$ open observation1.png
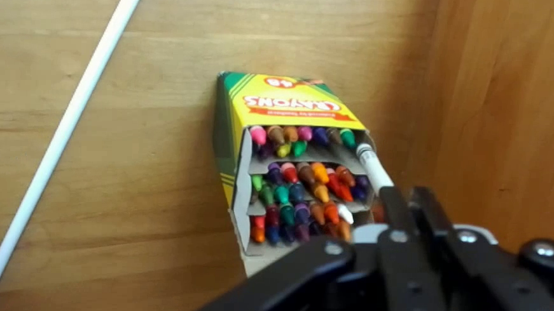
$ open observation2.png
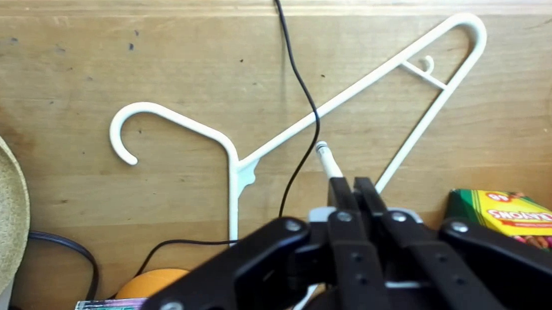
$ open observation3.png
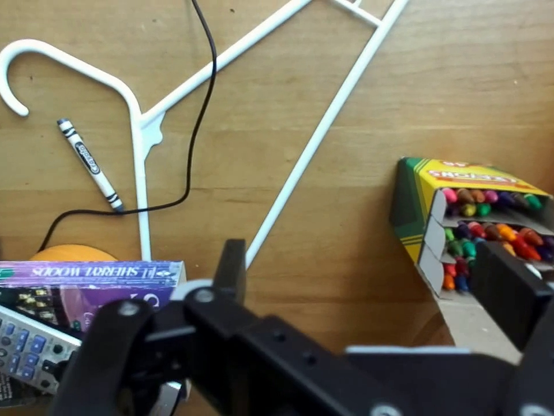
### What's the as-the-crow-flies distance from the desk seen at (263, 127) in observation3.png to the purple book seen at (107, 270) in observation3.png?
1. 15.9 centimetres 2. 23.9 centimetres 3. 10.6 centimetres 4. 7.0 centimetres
1.

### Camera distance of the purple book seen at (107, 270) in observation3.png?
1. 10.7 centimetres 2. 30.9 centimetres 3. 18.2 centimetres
2.

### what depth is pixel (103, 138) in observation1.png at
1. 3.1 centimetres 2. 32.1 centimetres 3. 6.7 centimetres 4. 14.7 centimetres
2.

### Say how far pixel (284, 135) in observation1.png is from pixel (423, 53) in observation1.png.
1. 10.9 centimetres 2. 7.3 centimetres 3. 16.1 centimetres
3.

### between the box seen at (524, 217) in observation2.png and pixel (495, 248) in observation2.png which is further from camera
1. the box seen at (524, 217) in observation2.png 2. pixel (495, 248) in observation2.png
1.

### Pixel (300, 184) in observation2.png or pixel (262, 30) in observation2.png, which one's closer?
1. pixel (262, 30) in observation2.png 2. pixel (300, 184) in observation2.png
1.

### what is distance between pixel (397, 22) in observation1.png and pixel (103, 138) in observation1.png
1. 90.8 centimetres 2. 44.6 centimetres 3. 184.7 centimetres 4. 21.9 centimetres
4.

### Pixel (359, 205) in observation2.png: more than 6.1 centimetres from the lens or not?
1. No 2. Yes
2.

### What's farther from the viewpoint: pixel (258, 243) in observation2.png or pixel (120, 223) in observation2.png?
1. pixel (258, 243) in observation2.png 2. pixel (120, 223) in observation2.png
2.

